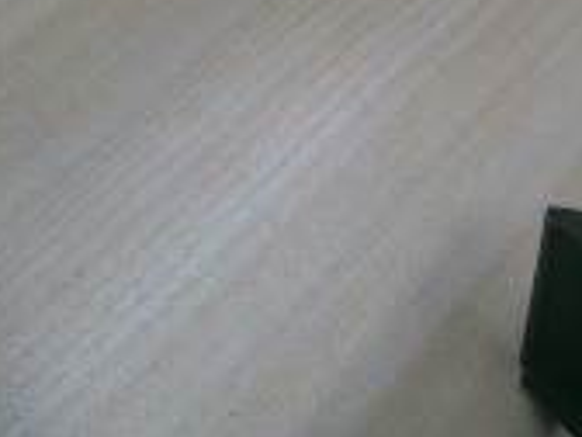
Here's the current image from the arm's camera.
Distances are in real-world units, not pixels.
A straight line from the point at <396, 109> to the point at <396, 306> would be thirty-five millimetres long.
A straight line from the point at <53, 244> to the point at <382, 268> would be forty-nine millimetres long.
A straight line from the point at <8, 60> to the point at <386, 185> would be sixty-six millimetres long.
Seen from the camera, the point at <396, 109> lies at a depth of one hundred twenty-nine millimetres.
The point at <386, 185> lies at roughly one hundred twenty-two millimetres from the camera.
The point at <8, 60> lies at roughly one hundred twenty-one millimetres from the camera.
